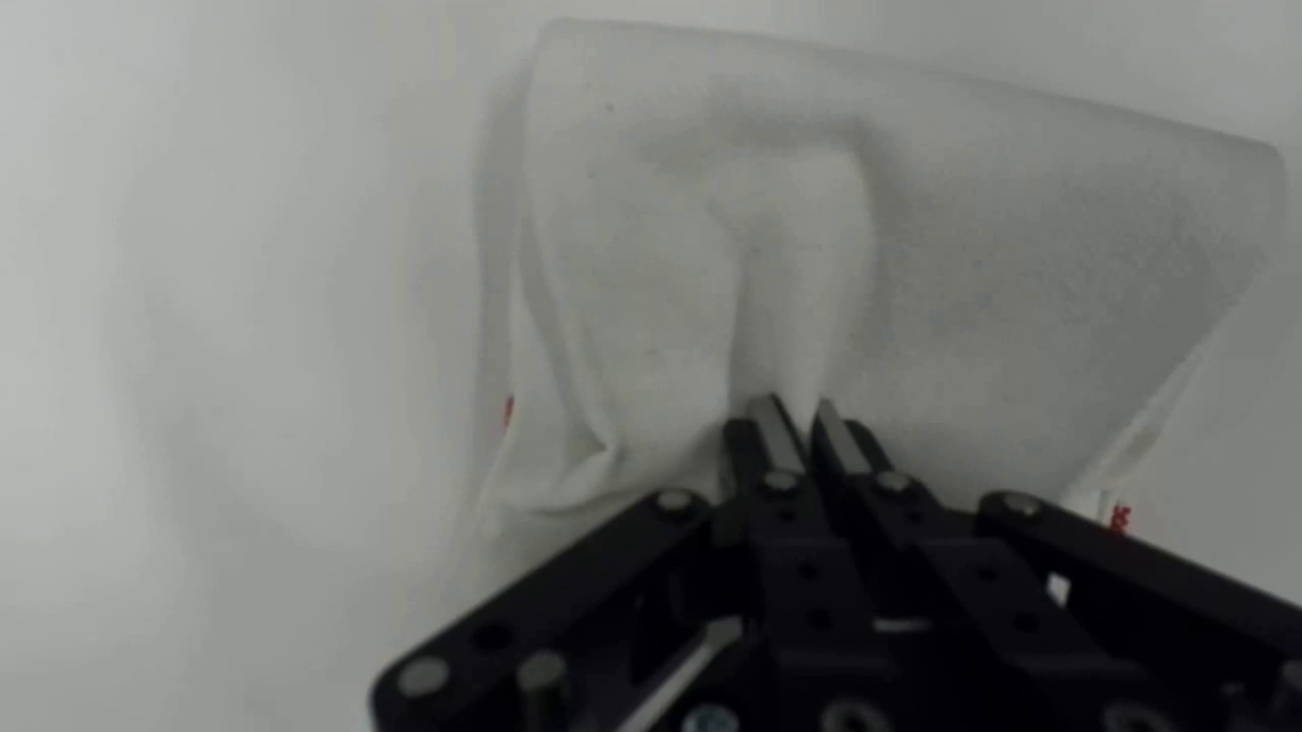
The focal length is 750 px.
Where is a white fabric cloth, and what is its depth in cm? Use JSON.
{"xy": [938, 247], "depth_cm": 15.5}
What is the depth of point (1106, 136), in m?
0.15
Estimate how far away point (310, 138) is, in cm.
17.9
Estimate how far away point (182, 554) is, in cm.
19.7
